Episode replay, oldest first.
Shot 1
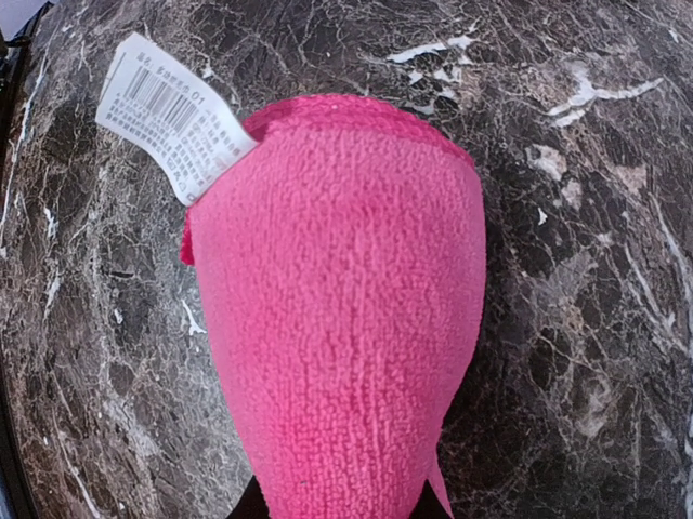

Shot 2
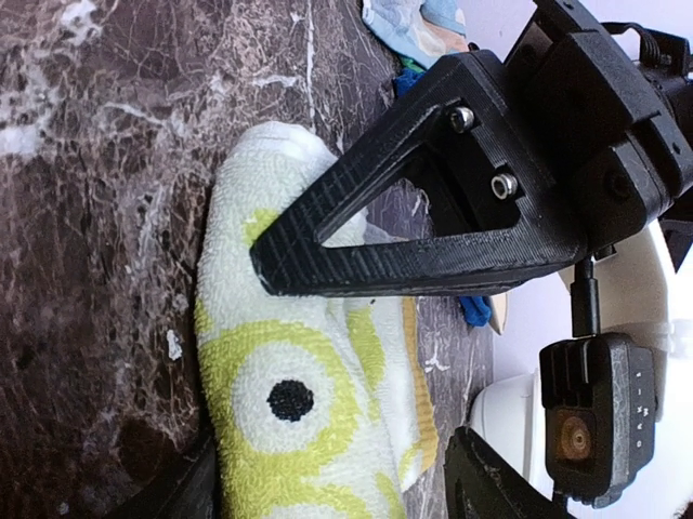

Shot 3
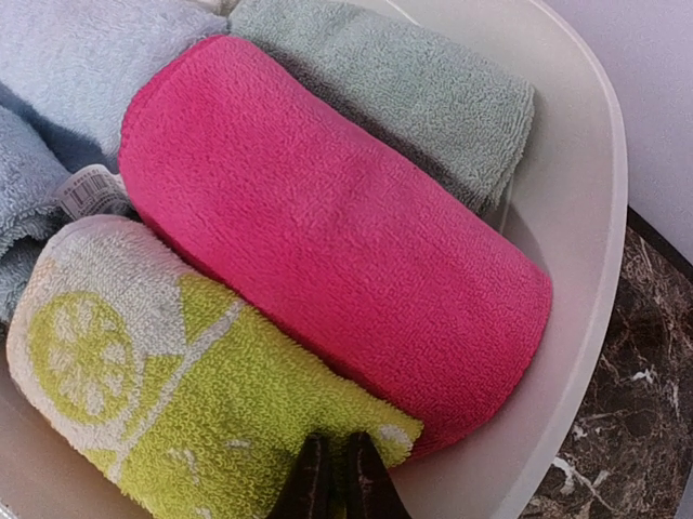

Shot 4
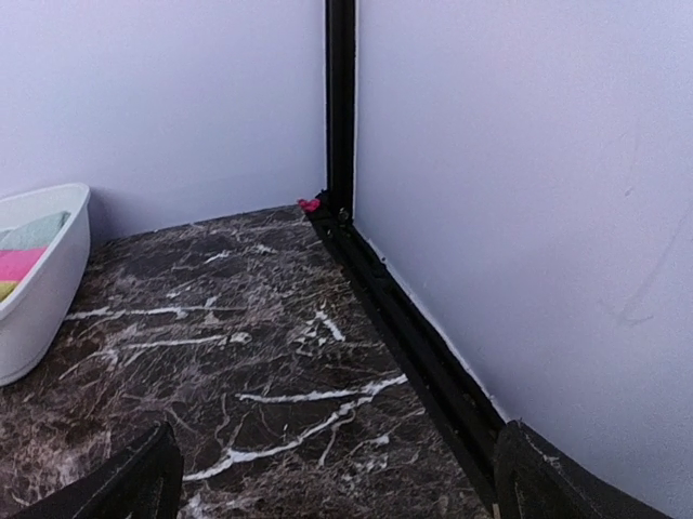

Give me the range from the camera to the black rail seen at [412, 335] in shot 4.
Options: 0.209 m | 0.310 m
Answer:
0.310 m
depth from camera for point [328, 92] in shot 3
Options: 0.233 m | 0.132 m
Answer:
0.132 m
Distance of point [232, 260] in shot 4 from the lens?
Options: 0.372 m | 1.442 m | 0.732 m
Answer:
0.372 m
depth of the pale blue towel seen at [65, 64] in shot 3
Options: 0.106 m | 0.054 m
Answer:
0.106 m
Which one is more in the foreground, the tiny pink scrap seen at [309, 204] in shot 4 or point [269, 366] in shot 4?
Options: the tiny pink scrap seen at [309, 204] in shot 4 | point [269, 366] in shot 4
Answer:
point [269, 366] in shot 4
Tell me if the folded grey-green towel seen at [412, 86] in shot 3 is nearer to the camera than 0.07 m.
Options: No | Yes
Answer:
No
